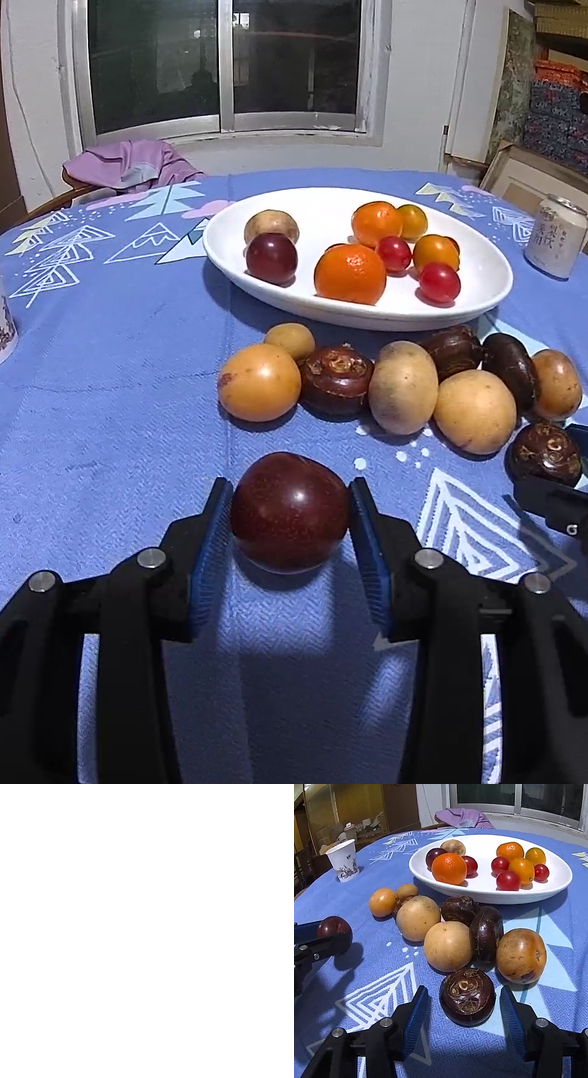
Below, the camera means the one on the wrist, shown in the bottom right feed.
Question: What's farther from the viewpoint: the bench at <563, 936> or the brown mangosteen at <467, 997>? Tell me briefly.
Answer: The bench.

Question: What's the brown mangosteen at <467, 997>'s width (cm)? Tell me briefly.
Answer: 3.8 cm, roughly.

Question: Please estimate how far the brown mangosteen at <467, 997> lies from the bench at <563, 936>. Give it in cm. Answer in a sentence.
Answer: They're about 13.0 cm apart.

